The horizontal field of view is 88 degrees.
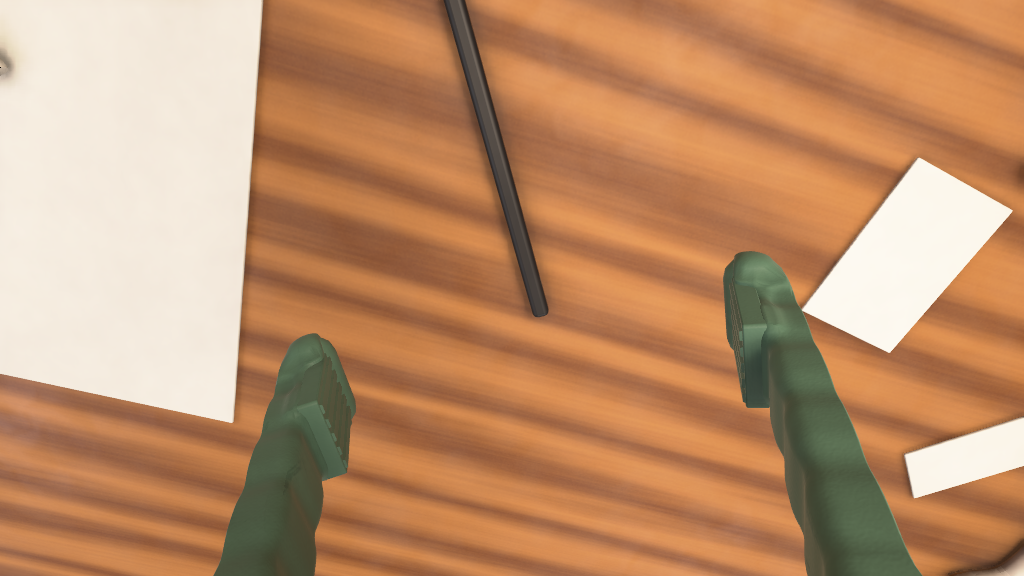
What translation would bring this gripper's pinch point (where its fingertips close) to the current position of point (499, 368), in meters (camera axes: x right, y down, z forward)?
(-0.015, 0.045, 0.229)

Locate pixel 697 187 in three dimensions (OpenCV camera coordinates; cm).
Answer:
(12.2, -6.6, 35.0)

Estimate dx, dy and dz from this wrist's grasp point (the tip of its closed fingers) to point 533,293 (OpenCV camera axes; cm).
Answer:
(0.9, -1.2, 19.2)

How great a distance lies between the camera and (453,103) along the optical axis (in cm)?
33.2

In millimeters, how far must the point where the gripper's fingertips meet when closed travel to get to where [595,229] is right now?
201

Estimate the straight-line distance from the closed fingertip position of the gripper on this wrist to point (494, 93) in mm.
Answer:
206

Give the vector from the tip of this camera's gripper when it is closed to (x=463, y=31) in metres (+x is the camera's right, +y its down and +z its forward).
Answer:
(-0.033, -0.164, 0.129)

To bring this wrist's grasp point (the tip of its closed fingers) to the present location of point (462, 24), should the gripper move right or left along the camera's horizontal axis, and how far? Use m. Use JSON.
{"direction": "left", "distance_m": 0.034}

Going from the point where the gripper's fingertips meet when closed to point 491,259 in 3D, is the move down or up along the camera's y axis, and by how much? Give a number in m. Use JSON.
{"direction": "up", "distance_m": 0.036}

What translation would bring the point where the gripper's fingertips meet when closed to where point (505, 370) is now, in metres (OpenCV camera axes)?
(-0.011, 0.047, 0.230)

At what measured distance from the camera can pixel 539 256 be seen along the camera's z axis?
370mm

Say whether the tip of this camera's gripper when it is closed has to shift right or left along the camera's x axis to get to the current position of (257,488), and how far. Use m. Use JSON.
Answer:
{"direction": "left", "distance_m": 0.061}

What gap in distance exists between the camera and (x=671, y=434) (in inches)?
16.81

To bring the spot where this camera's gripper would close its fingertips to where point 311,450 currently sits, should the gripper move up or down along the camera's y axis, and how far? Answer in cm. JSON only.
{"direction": "down", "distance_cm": 2.7}

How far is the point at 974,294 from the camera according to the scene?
1.238 ft

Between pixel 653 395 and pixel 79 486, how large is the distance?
49.1cm

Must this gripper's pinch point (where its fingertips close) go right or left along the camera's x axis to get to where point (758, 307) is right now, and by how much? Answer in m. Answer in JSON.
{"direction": "right", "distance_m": 0.058}

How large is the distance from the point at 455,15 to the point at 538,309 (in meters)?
0.191

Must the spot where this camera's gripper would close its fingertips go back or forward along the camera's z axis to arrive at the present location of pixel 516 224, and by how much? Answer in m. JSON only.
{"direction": "forward", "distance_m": 0.173}
